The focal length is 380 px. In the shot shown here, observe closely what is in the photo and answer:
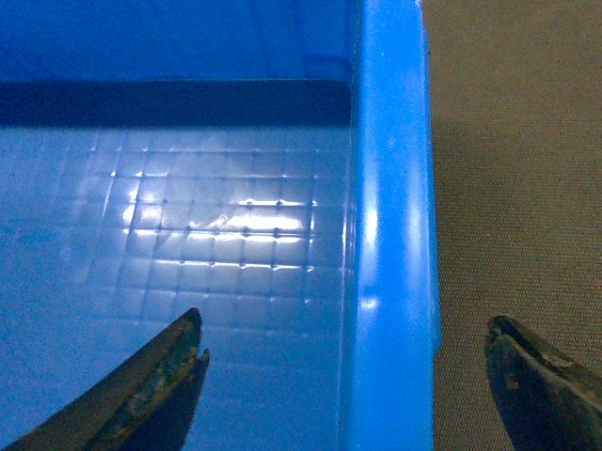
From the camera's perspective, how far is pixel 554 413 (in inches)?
2.92

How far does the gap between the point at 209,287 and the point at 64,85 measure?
217 mm

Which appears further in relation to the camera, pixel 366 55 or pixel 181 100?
pixel 181 100

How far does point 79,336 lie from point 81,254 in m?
0.056

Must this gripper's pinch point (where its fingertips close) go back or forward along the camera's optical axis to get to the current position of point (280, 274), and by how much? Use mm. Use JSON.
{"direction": "forward", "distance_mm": 140}

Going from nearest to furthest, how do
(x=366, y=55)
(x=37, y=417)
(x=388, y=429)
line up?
(x=388, y=429) → (x=366, y=55) → (x=37, y=417)

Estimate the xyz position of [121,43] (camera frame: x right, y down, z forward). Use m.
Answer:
(-0.132, -0.133, 0.264)

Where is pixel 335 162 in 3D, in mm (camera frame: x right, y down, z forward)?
(19, -49, 263)

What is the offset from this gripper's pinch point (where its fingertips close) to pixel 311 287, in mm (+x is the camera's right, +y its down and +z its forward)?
(-7, 11, 136)

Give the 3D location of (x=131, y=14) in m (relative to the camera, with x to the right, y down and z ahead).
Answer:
(-0.114, -0.140, 0.241)

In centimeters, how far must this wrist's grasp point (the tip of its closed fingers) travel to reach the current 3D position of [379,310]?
2.7

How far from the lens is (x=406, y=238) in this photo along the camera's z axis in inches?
3.09

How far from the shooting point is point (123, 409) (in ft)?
0.220

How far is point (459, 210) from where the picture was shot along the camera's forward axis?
0.832 ft

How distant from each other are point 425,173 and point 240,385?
187 mm

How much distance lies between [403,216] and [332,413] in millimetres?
173

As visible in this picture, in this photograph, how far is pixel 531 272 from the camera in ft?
0.771

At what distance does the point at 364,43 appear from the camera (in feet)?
0.329

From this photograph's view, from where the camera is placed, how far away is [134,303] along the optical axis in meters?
0.244

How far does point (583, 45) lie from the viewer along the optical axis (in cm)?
29.7

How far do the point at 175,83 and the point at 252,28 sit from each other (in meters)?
0.088

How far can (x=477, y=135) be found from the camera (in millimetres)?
274

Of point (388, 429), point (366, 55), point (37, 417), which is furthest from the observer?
point (37, 417)

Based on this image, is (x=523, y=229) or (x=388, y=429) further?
(x=523, y=229)

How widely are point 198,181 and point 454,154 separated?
0.604 feet

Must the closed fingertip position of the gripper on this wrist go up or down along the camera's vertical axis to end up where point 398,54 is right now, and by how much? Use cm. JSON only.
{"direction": "up", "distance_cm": 6.6}

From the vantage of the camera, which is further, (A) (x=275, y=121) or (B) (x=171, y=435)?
(A) (x=275, y=121)
